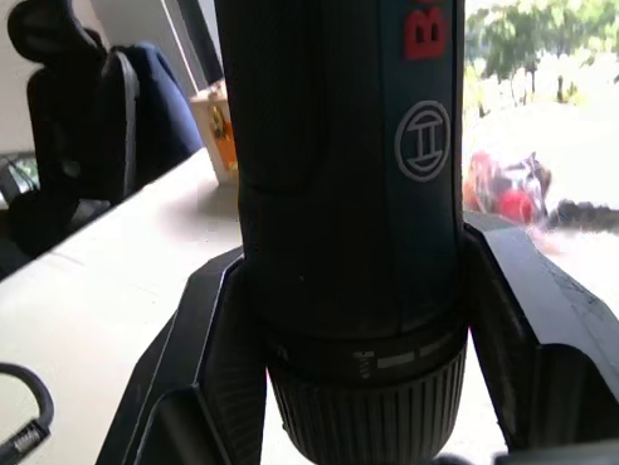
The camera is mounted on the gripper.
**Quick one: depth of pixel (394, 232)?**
Measured from the camera, pixel (394, 232) is 6.8 cm away.

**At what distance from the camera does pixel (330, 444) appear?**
From the lens, pixel (330, 444) is about 8.5 cm away.

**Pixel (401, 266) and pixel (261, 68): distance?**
The segment joining pixel (401, 266) and pixel (261, 68) has a length of 3.3 cm.

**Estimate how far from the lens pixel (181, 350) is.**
The scene depth at pixel (181, 350) is 6.7 cm.

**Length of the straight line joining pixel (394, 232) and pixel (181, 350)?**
Pixel (394, 232) and pixel (181, 350) are 3.3 cm apart.

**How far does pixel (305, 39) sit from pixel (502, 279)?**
The vector from pixel (502, 279) to pixel (305, 39) has a length of 4.1 cm.

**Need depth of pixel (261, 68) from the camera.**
Pixel (261, 68) lies at roughly 6.4 cm from the camera.

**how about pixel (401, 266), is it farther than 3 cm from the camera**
yes

